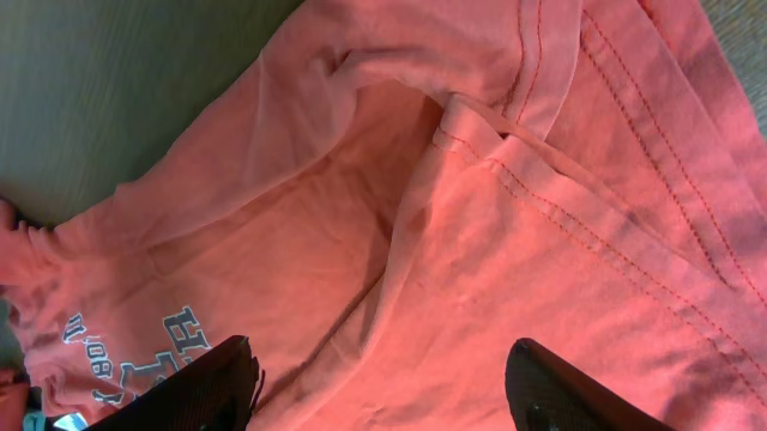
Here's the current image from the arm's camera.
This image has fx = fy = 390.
how far do the fingers have to go forward to get to the T-shirt @ (464,181)
No need to be exact.
Answer:
3 in
Check whether the end effector's approach axis comes within 2 in of the T-shirt @ (464,181). Return a boolean.
Answer:
True
